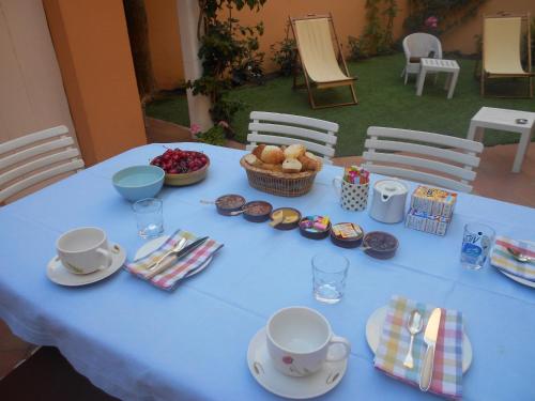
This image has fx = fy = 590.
### How far back is the checkered napkin at (177, 267) relative to the silver knife at (430, 350), as seen by the camera in m? No need to be exact.
I'd say 0.21 m.

### How far back is the basket of bread rolls at (281, 169) relative to the white saucer at (378, 329), as seen by the camera in m? No need to be exact.
I'd say 0.44 m.

### How far back is the white saucer with teacup at (85, 258) relative to the white teacup at (302, 341), as seen by the camera in m? No need to be exact.
I'd say 0.16 m.

### How far back is the surface at (35, 278) relative to the surface at (139, 341), as seen by the camera in m? No need to be exact.
I'd say 0.16 m.

### From the camera, how far is the surface at (397, 289) in m? No need to be exact.
The surface at (397, 289) sits about 1.17 m away.

### depth from camera for the surface at (373, 276)
Answer in m. No need to be exact.
Roughly 1.21 m from the viewpoint.

